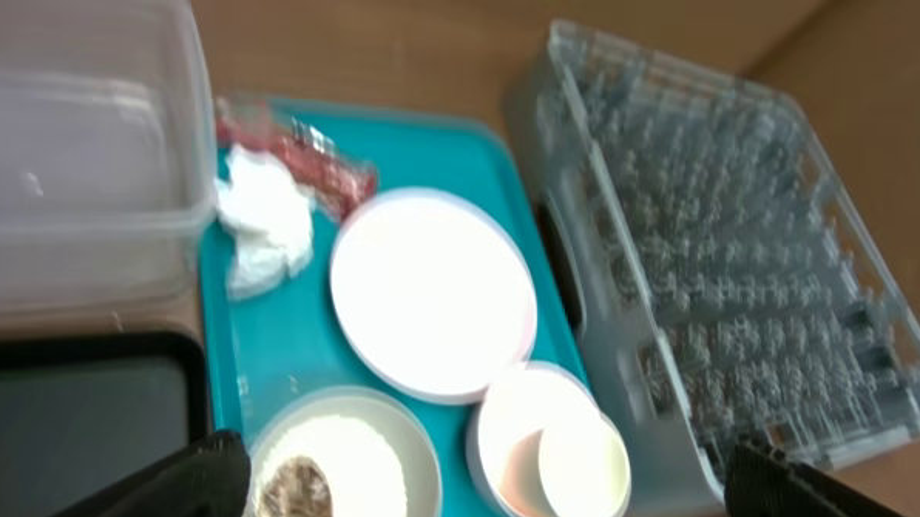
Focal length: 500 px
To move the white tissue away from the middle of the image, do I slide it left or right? left
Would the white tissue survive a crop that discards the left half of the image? no
